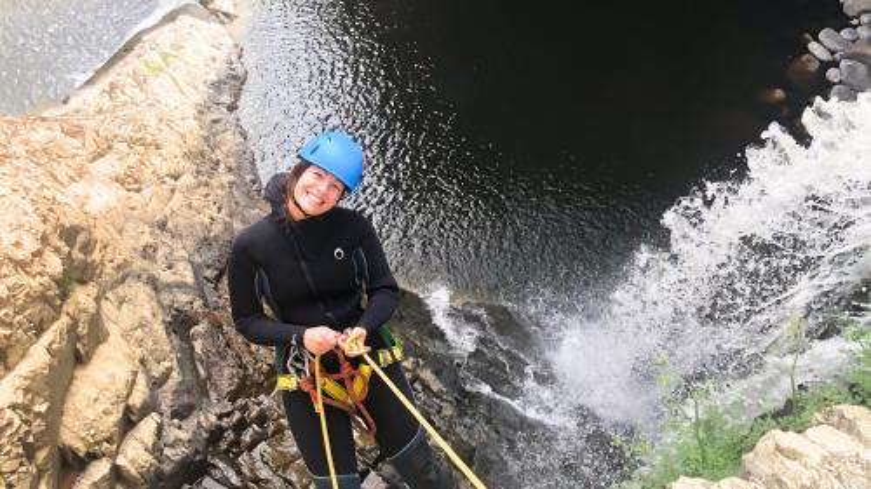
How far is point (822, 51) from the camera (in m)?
11.20
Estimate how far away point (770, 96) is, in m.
10.42
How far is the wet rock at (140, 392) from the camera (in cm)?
525.4
